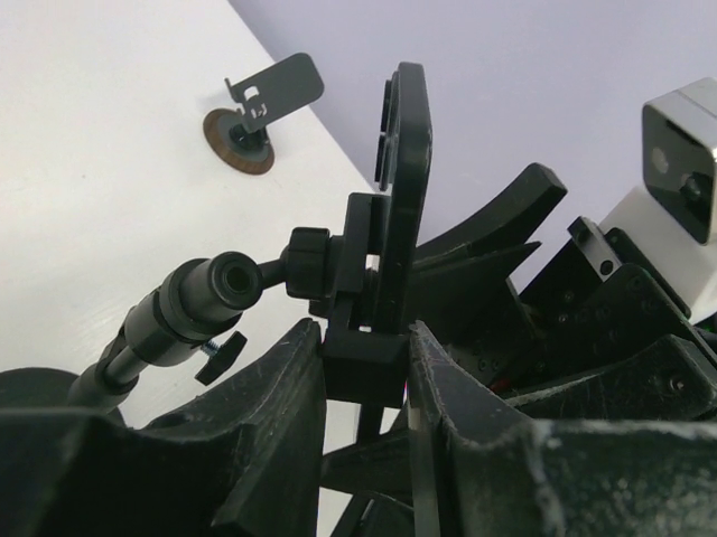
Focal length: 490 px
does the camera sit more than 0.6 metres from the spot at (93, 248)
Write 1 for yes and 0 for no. 0
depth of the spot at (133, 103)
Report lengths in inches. approx. 20.4 inches
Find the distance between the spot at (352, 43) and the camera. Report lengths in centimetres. approx. 73.6 centimetres
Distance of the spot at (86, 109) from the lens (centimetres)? approx. 47.2 centimetres
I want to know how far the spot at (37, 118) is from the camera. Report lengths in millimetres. approx. 432 millimetres
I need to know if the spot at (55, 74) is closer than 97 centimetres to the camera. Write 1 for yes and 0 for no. 1
